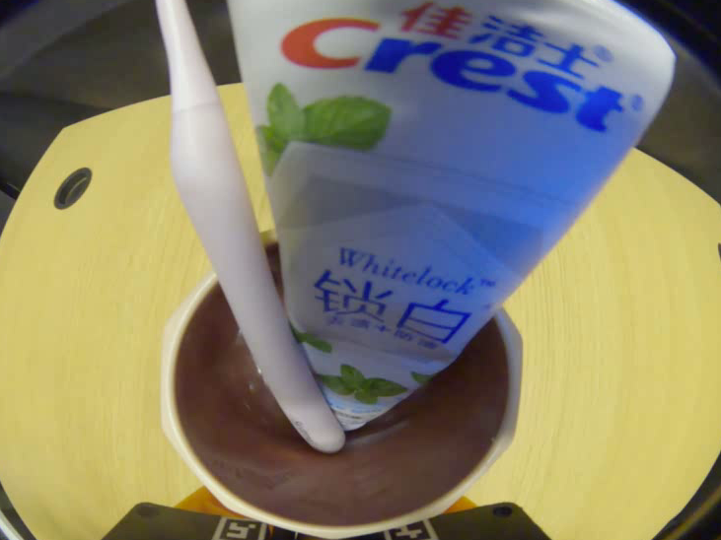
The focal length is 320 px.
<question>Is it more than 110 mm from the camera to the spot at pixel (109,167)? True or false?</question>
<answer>true</answer>
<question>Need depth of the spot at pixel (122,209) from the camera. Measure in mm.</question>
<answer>164 mm or so.</answer>
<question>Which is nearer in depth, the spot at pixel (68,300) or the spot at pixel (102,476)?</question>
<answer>That would be the spot at pixel (102,476).</answer>
